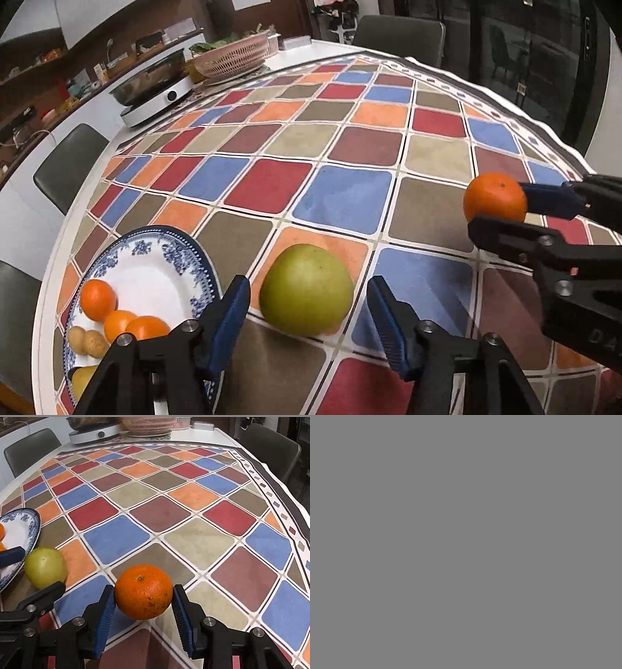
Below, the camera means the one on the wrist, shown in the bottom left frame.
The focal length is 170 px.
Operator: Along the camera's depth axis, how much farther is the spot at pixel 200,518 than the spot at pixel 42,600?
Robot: Around 5.0 inches, I think.
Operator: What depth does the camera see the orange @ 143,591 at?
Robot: Close to 4.0 inches.
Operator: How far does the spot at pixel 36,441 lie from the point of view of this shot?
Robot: Depth: 25.7 inches.
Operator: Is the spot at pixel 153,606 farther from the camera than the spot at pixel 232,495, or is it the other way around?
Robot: That would be the spot at pixel 232,495.
